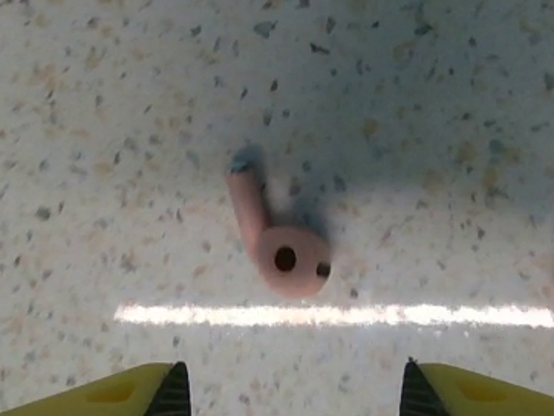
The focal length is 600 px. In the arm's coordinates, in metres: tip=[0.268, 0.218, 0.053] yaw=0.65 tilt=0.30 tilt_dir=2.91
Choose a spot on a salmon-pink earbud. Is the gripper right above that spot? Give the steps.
Salmon-pink earbud: pixel (280, 245)
Spot straight below the gripper: (329, 285)
Error right in the image: about -0.011 m
Error up in the image: about 0.009 m
Image right, in the arm's axes = (cos(yaw), sin(yaw)) = (cos(0.65), sin(0.65)) = (0.796, 0.605)
Image up, in the arm's axes = (-sin(yaw), cos(yaw)) = (-0.605, 0.796)
Move = error right * image right + error up * image up = -0.011 * (0.796, 0.605) + 0.009 * (-0.605, 0.796) = (-0.014, 0.001) m
Target = tip + move = (0.268, 0.218) + (-0.014, 0.001) = (0.254, 0.219) m
Length of the move = sqrt((-0.014)^2 + 0.001^2) = 0.014 m
Lined up (within 0.02 m)? 0.014 < 0.02, so yes
